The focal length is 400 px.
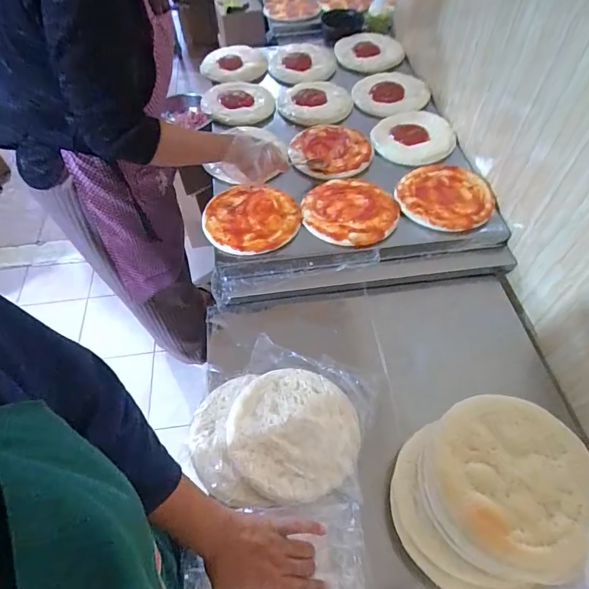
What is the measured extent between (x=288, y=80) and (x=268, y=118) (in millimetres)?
200

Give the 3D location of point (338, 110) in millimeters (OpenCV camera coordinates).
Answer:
(123, -508, 1106)

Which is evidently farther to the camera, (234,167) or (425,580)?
(234,167)

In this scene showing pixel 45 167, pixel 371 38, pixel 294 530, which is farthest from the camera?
pixel 371 38

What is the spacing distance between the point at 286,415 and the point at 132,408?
11.05 inches

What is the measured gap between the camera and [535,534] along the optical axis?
463mm

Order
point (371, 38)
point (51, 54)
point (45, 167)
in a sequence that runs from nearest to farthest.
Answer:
point (51, 54)
point (45, 167)
point (371, 38)

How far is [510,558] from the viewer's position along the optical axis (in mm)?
444

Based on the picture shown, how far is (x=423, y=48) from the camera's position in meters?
1.228

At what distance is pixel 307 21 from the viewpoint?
1.498 meters

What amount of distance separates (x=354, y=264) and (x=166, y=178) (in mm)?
515

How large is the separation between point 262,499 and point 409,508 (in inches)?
8.18

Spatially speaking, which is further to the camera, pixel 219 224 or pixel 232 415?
pixel 219 224

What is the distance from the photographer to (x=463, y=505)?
0.487 meters

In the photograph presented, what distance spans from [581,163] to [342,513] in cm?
64.9

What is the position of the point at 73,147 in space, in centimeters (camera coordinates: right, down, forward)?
(-40.3, -26.8, 72.9)

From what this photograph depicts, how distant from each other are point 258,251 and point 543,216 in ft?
1.743

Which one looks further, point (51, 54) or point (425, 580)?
point (51, 54)

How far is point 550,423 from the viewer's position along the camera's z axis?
0.538 metres

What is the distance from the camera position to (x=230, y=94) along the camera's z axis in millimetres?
1135

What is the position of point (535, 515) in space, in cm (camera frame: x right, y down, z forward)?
(28.7, 26.3, 47.6)

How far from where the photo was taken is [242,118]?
3.518 feet

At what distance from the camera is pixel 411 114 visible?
1.064 meters
